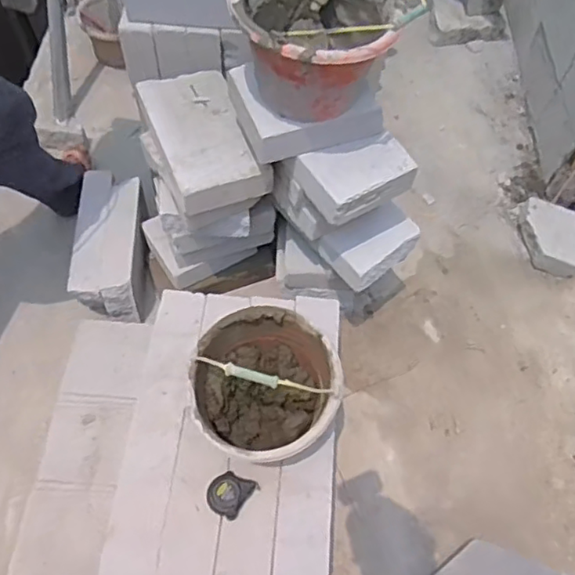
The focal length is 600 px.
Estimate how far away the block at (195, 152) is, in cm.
130.8
